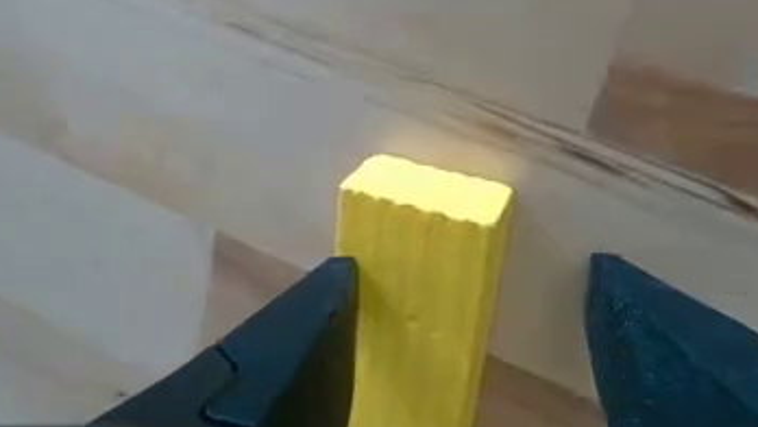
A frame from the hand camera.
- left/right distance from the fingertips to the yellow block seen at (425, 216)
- left by 0.9 centimetres
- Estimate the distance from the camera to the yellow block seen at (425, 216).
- 9.9 centimetres
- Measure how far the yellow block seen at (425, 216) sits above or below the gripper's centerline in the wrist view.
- up by 1.4 centimetres
